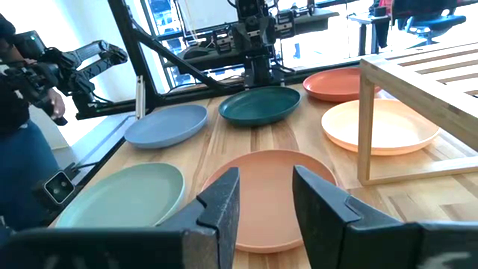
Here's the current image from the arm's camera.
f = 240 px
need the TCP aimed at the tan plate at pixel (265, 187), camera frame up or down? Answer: down
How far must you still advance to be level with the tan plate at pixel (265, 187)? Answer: ~21.1 centimeters
